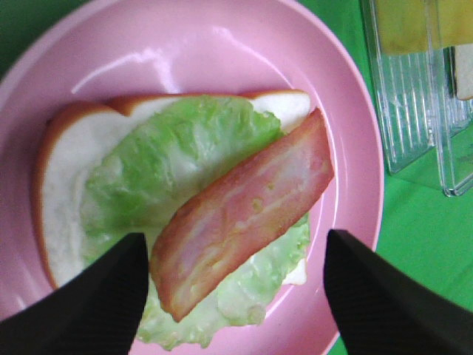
In the plane at right angles to the fingers, the tool must move to align with the white bread slice at (83, 133) by 2.2 inches to the left and 1.3 inches up.
